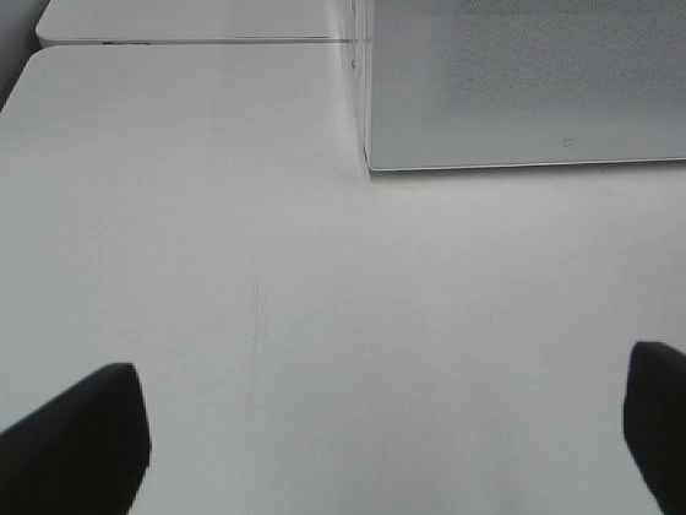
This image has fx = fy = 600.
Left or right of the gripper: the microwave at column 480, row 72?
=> Right.
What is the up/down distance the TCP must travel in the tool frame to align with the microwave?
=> Up: 1.3 inches.
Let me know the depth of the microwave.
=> Approx. 18.3 inches.
